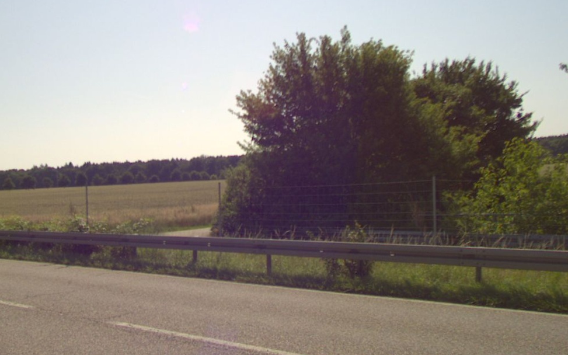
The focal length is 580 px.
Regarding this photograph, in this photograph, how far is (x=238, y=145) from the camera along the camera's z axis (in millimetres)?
23863

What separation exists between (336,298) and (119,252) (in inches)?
266

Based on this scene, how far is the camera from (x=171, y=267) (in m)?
12.6

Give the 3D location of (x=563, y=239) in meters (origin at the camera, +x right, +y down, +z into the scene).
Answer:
(6.31, 1.41, 14.96)

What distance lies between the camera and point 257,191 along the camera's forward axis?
22112 mm

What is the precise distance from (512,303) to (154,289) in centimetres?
574

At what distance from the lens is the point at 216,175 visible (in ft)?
70.4

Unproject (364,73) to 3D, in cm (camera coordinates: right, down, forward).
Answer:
(255, -334, 2029)

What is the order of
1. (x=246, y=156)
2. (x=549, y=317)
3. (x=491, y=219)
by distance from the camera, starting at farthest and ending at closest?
(x=246, y=156) > (x=491, y=219) > (x=549, y=317)

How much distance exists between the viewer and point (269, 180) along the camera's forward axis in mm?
21166

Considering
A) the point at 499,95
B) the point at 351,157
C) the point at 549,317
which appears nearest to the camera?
the point at 549,317

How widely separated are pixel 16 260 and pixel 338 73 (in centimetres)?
1238

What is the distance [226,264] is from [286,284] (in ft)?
7.97

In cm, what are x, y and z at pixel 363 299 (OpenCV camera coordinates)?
(122, 189, 960)

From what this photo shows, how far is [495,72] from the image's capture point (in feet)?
147

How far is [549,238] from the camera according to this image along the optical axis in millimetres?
15244

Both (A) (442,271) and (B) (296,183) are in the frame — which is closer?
(A) (442,271)

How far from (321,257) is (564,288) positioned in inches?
148

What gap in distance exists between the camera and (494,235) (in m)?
15.8

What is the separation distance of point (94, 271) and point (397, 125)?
36.9ft

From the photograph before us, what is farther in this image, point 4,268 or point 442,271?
point 4,268

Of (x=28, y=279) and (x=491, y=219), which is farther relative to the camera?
(x=491, y=219)

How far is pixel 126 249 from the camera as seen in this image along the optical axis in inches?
561
